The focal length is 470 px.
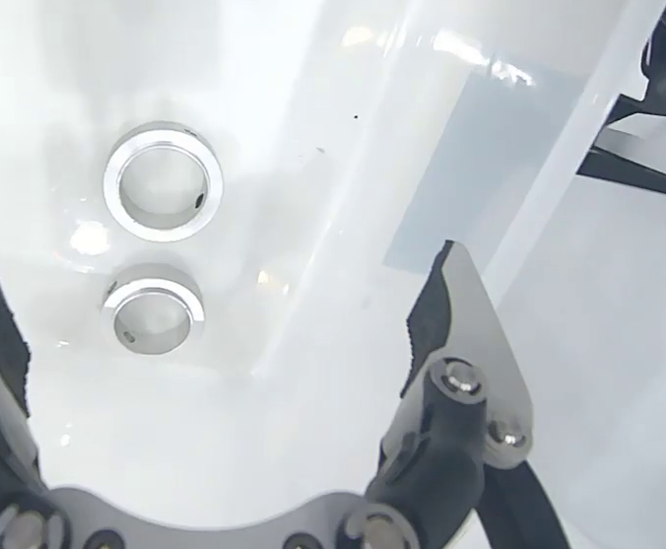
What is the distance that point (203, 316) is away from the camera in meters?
0.215

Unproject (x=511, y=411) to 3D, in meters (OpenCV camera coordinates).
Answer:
(0.031, 0.024, 0.096)

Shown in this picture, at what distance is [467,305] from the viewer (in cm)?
11.4

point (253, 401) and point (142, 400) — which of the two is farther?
point (253, 401)

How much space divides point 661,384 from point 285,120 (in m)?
0.191

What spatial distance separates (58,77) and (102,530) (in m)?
0.164

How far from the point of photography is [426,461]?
0.082 m

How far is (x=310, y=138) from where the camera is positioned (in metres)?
0.203

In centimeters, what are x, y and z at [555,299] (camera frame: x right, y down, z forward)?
(11.3, 1.2, 28.1)

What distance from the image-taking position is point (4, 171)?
0.165 metres

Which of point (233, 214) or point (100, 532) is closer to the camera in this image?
point (100, 532)

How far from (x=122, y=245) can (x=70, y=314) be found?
0.152 ft

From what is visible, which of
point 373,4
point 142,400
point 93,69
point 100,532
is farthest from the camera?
point 142,400

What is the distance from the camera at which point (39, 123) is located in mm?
161

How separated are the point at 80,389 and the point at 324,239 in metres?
0.150

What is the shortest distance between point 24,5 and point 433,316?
171 millimetres

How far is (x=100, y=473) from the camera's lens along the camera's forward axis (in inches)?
10.47

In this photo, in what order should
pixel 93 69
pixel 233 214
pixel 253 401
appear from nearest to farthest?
1. pixel 93 69
2. pixel 233 214
3. pixel 253 401

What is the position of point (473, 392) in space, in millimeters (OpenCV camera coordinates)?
(24, 20, 93)

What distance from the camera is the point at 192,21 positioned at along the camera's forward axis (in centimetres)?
16.3

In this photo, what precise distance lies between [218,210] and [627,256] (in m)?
0.198

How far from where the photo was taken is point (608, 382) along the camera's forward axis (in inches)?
9.77

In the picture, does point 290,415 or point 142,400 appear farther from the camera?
point 290,415
